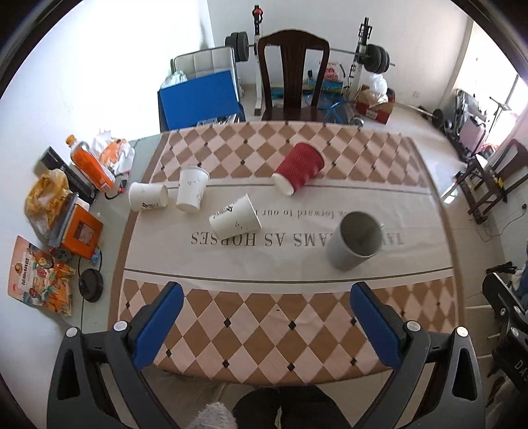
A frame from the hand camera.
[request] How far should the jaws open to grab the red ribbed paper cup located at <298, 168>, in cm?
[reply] About 7.4 centimetres.
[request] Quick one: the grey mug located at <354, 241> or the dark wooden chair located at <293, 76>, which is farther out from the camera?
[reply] I'd go with the dark wooden chair.
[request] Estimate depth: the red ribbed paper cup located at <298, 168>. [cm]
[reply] Depth: 41.7 centimetres.
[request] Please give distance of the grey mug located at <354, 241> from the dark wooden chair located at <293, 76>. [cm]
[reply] roughly 110.2 centimetres
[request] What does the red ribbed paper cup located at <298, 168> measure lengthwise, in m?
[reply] 0.125 metres, roughly.
